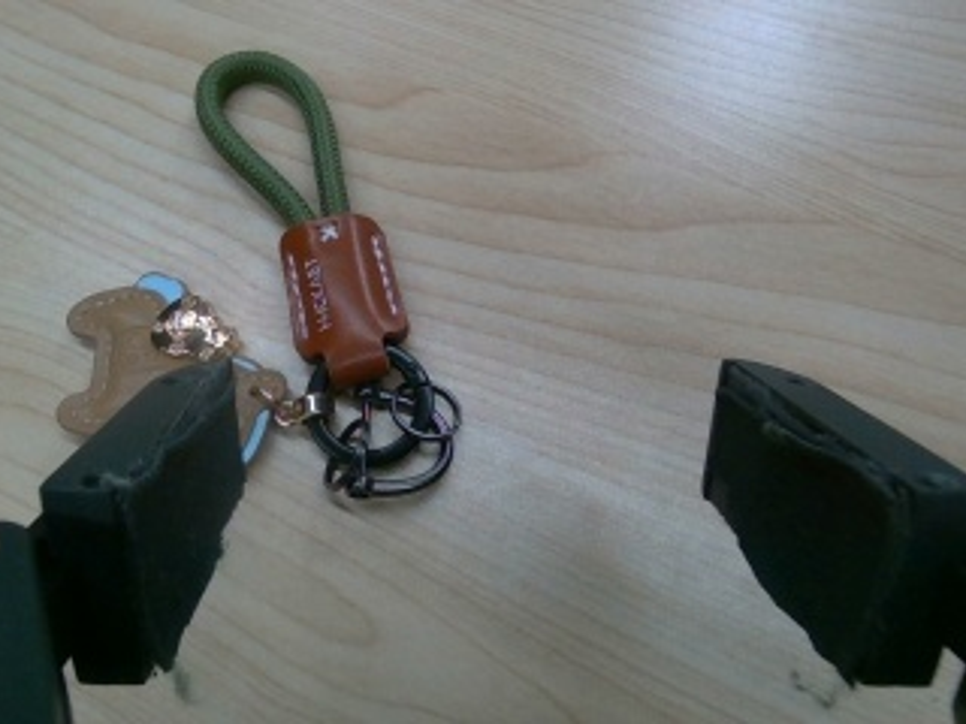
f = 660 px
0.04 meters of clearance, enough for the brown tag located at [348, 318]? (yes/no)
=> Yes
If I'm looking through this camera, how far away is the brown tag located at [348, 318], in m? A rough figure will do.
=> 0.14
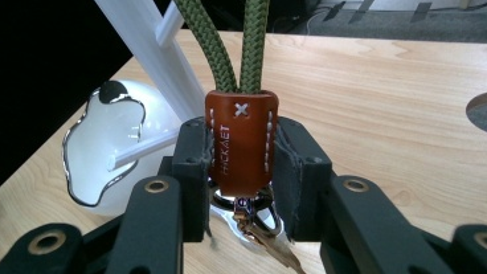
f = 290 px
0.035 meters of clearance, enough for the brown leather charm located at [241, 114]? (yes/no)
=> Yes
If I'm looking through this camera, how far away is the brown leather charm located at [241, 114], in m? A rough figure will do.
=> 0.08
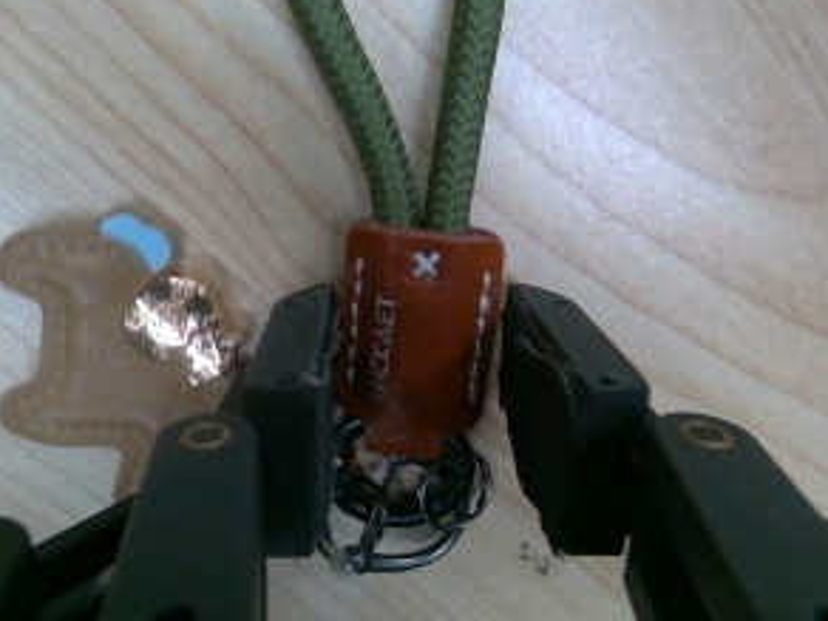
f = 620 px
If I'm looking through this camera, how far away is the brown leather charm located at [423, 276], in m? A rough figure will do.
=> 0.08
